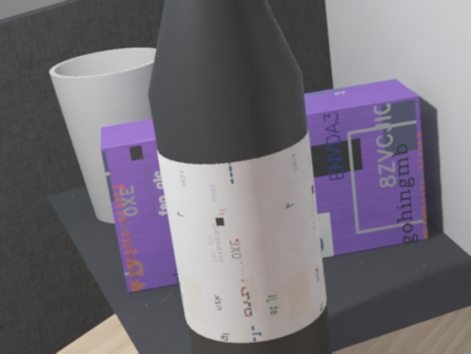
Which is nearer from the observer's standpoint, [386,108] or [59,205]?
[386,108]

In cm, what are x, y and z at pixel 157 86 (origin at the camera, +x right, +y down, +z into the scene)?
(-2.9, -3.4, 33.3)

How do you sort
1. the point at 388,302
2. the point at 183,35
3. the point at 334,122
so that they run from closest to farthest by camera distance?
the point at 183,35, the point at 388,302, the point at 334,122

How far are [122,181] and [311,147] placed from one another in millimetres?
102

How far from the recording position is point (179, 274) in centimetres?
36.6

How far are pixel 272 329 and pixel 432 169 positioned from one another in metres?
0.201

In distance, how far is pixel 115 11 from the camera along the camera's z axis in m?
0.864

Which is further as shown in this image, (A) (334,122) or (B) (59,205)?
(B) (59,205)

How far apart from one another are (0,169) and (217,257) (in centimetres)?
47.6

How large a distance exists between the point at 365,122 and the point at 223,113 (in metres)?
0.177

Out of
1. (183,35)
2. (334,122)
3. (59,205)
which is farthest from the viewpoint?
(59,205)

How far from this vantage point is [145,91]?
56.1 centimetres

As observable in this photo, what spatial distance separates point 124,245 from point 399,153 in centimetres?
15.8

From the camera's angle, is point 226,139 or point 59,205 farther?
point 59,205

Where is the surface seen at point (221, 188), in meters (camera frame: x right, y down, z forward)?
(-0.005, 0.004, 0.331)

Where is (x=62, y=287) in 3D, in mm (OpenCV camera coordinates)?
(-164, 104, 847)

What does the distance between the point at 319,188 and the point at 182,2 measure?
0.631 feet

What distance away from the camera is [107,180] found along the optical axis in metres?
0.472

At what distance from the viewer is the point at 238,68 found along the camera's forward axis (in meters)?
0.319

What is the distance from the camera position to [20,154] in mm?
790

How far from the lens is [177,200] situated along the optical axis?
0.344m

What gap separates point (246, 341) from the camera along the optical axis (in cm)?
35.3

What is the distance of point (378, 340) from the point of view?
1.369 feet
